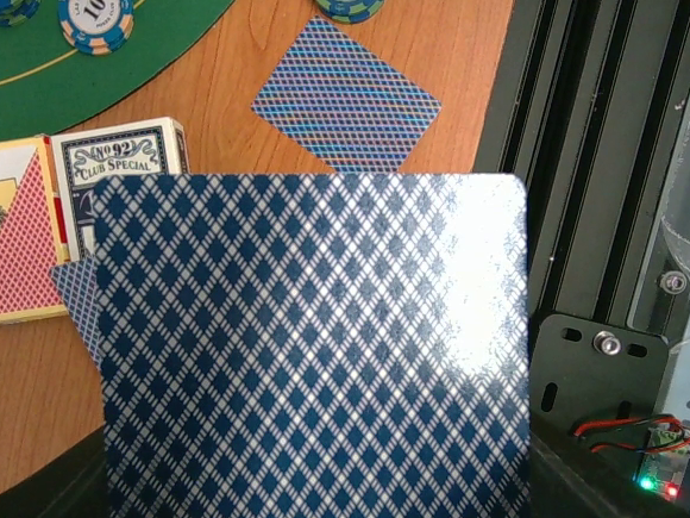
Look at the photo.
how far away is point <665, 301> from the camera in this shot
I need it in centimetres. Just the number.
25.6
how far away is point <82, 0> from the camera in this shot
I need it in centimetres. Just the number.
23.7
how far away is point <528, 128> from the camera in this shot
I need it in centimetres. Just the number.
26.0
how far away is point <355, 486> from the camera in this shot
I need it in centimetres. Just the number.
6.7
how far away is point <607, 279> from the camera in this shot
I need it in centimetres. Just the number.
25.7
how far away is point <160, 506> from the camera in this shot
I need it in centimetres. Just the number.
6.3
